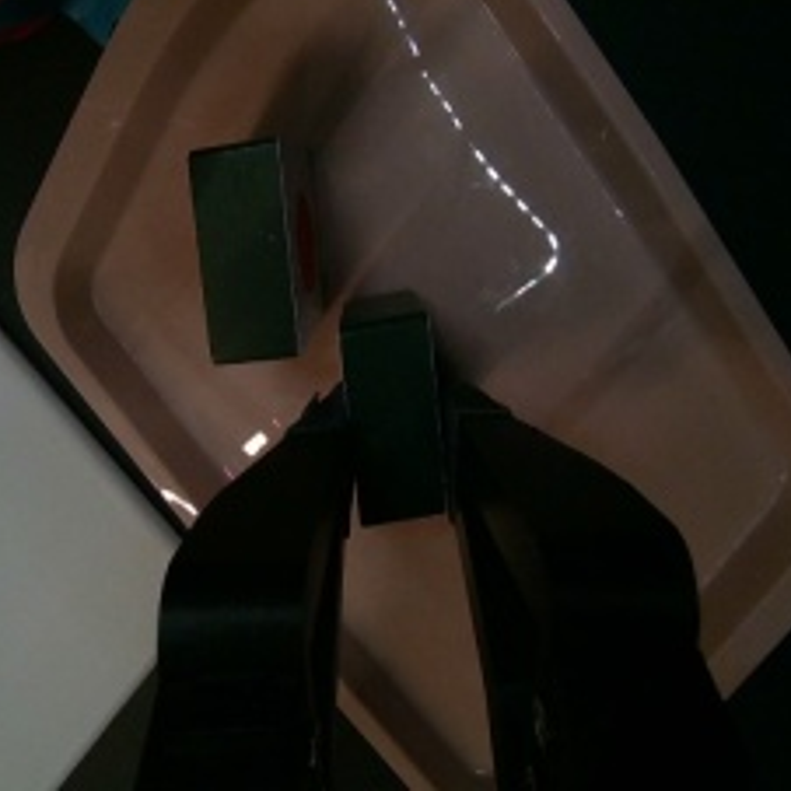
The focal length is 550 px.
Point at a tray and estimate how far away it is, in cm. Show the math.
Location: (477, 155)
Opposite edges: (73, 124), (783, 350)
Span in the image = sqrt((783 - 73)**2 + (350 - 124)**2) = 745 px
Actual span ~ 19.8 cm
Distance from the camera = focal length * actual span / span in the image = 550 * 19.8 / 745 = 14.6 cm
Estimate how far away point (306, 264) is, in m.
0.14
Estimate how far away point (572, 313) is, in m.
0.16
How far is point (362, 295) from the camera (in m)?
0.16
